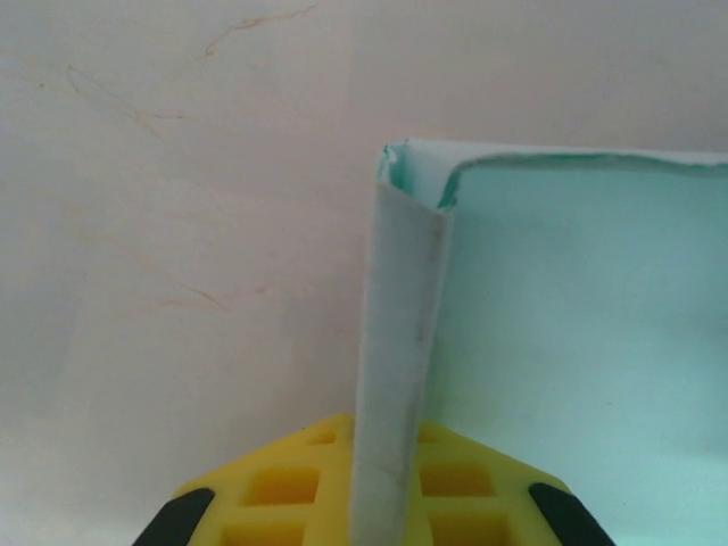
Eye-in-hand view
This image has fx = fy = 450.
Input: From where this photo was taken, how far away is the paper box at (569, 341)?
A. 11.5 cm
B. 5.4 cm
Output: A.
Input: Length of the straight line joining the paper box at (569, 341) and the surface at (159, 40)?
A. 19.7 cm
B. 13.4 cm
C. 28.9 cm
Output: B.
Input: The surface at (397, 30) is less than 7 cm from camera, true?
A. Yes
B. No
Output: B.
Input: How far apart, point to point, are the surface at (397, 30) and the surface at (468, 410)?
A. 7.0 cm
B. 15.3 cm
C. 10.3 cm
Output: C.
